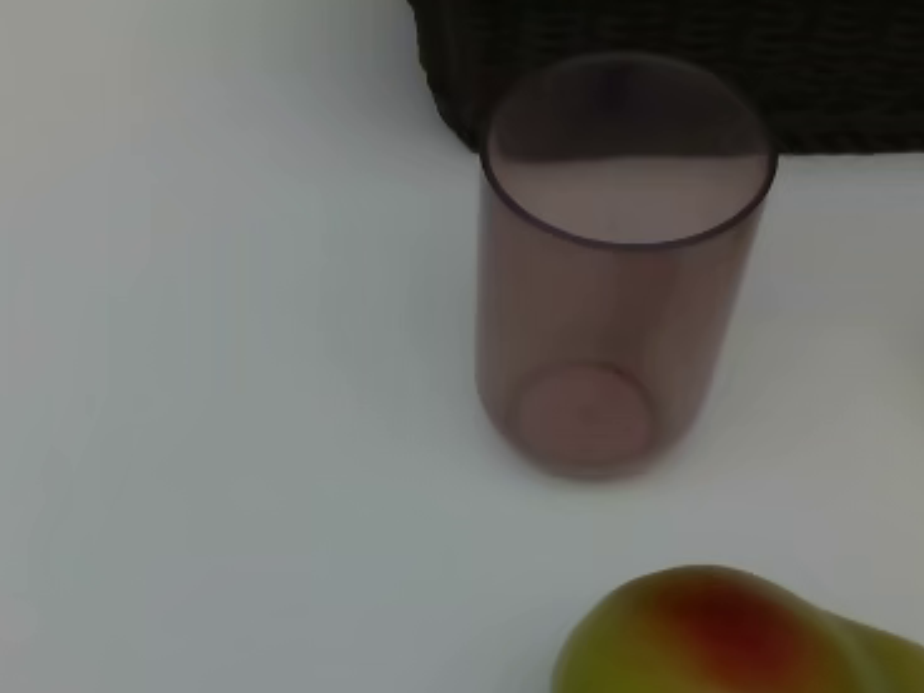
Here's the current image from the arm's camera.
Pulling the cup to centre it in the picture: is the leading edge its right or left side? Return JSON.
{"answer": "left"}

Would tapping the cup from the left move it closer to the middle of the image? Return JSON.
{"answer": "no"}

